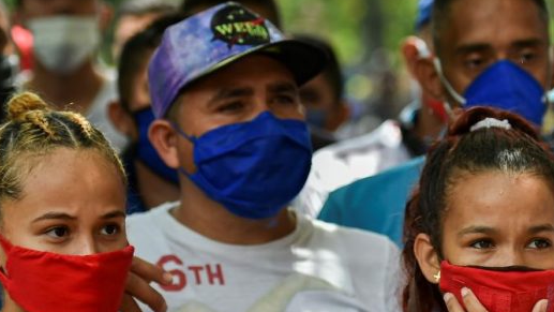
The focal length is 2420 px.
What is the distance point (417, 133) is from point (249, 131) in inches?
118

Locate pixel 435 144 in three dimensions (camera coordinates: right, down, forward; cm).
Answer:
(50, -4, 766)

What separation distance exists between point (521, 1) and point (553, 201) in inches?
119

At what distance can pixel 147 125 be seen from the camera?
10996 mm

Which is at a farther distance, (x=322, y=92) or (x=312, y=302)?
(x=322, y=92)

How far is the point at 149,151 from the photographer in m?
10.7

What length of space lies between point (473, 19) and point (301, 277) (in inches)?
76.7

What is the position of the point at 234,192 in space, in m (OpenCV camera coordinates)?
(-0.15, 0.13, 8.38)

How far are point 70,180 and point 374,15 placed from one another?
67.0 m

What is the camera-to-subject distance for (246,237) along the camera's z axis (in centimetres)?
861

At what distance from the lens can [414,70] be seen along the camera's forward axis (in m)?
10.7

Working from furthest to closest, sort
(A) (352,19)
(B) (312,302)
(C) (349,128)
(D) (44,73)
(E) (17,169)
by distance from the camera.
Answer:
(A) (352,19), (C) (349,128), (D) (44,73), (B) (312,302), (E) (17,169)

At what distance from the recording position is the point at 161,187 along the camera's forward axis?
1083cm

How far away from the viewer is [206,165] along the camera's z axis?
8490 mm

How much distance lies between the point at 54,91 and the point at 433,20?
194 inches

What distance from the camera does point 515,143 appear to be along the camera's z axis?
726cm

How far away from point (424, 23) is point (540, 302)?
5.17m

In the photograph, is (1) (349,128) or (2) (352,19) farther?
(2) (352,19)

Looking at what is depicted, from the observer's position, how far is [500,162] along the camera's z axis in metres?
7.11

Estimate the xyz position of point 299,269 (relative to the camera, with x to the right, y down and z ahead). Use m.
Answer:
(0.08, 0.40, 8.46)

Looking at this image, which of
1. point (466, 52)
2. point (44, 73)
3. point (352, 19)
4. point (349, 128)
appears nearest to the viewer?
point (466, 52)

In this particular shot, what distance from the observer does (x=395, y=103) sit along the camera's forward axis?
46.4 m
